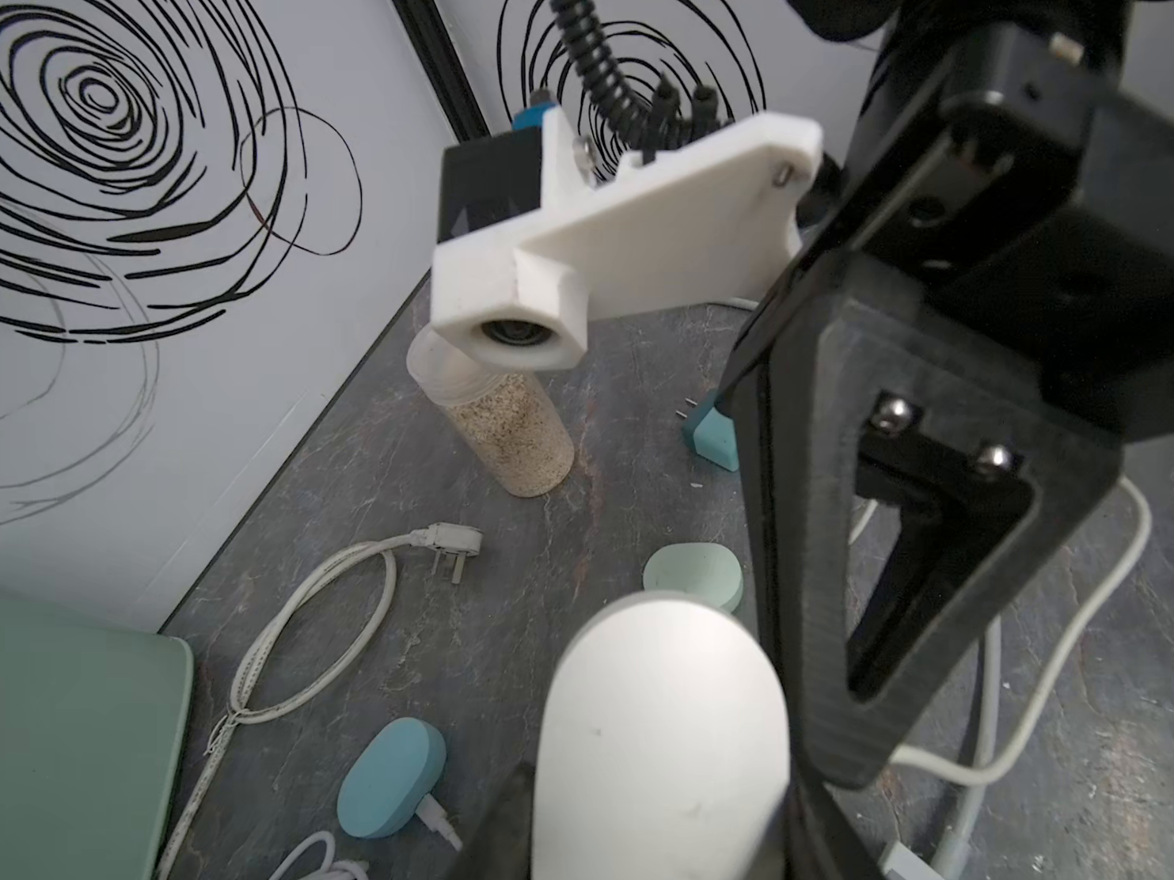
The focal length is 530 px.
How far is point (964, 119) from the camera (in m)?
0.079
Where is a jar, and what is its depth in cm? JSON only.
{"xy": [512, 430], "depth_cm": 35.0}
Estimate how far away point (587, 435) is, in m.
0.423
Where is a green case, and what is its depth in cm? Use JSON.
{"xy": [693, 572], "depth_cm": 31.4}
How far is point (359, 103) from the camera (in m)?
0.546
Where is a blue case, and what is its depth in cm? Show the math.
Location: (392, 779)
Opposite edges: (358, 758), (420, 801)
Size in pixels = √((420 - 358)² + (801 - 758)²) = 75 px
Real size ≈ 4.4 cm
Distance from the camera = focal length × real size / size in pixels = 530 × 4.4 / 75 = 31.1 cm
